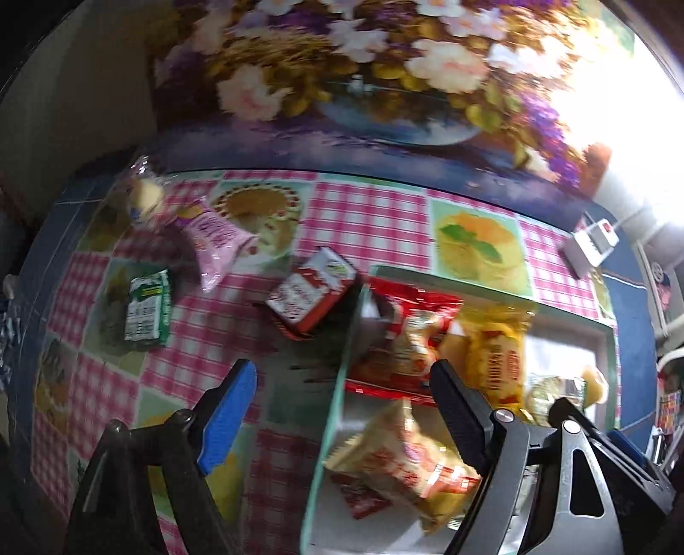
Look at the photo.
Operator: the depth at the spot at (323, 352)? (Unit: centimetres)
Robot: about 19.8 cm
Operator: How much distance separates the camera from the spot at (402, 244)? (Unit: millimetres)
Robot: about 239 mm
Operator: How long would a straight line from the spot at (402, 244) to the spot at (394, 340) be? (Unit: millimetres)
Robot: about 113 mm
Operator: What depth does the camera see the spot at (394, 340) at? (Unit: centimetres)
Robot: about 15.8 cm
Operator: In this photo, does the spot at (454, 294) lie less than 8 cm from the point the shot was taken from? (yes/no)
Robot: no
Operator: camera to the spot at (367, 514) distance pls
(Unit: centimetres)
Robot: about 13.7 cm
